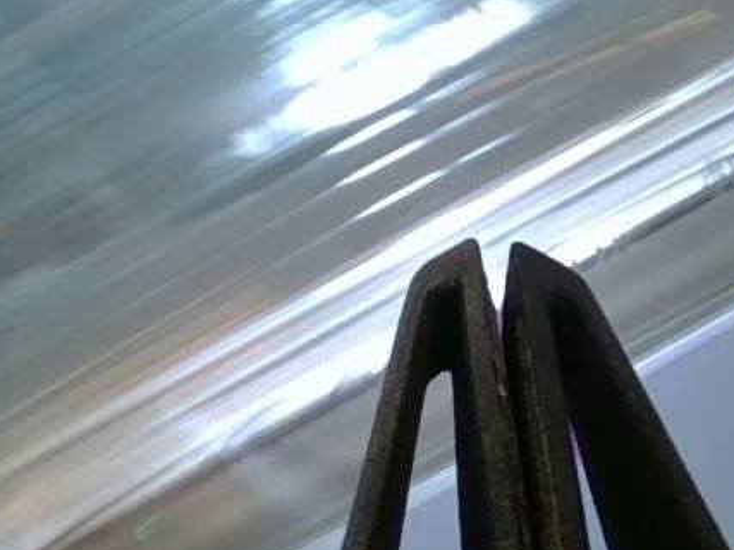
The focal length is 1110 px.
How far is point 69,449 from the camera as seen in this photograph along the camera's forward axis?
42.6cm

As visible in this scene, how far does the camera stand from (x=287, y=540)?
398mm

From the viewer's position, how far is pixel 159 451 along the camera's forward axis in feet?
1.414

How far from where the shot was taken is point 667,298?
1.347 ft

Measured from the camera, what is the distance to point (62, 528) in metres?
0.434

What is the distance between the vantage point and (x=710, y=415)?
417mm

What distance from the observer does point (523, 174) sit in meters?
0.420

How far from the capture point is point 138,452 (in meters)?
0.430
